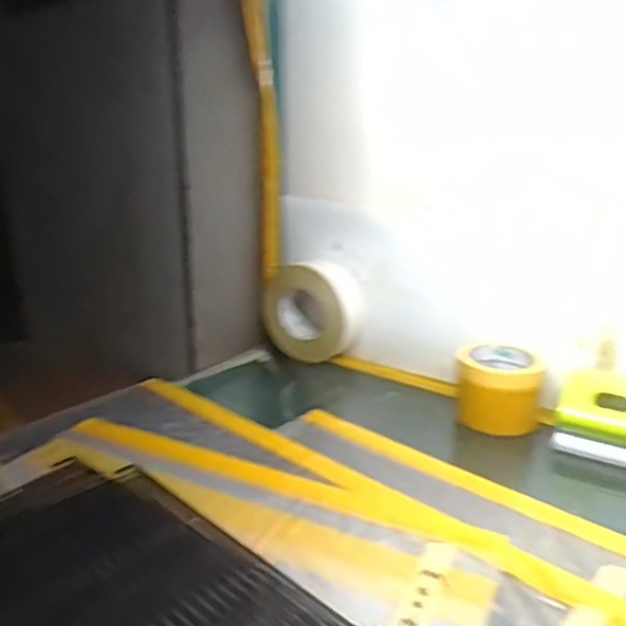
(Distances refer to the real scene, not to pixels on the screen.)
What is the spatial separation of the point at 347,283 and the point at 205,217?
0.470 metres

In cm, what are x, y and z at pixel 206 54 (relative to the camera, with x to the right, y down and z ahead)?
(-17.7, -43.2, 103.2)

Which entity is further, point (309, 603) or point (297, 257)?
point (297, 257)

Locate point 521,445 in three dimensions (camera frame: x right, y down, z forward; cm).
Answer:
(25.4, 16.1, 75.2)

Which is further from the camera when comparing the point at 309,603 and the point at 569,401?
the point at 569,401

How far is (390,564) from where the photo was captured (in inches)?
19.56

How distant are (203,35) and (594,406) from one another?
81.3 cm

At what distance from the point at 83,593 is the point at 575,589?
379 mm

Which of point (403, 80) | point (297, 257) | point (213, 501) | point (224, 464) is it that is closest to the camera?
point (213, 501)

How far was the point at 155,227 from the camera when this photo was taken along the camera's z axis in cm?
122.2

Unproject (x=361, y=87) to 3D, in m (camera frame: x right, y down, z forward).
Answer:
(0.067, -0.315, 0.862)

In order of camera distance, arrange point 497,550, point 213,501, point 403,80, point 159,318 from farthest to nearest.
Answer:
point 159,318 → point 403,80 → point 213,501 → point 497,550

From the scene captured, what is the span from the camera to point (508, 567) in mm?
490

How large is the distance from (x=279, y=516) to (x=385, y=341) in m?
0.396

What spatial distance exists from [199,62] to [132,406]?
0.593 metres

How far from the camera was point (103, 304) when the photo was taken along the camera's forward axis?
5.009ft

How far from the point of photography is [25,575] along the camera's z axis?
49.9 cm

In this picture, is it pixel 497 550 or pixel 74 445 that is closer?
pixel 497 550

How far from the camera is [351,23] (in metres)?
0.808

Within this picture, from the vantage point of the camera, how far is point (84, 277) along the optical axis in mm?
1395

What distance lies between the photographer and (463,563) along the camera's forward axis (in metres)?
0.498

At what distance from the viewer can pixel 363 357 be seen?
907 millimetres

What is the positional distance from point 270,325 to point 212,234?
39.7 cm
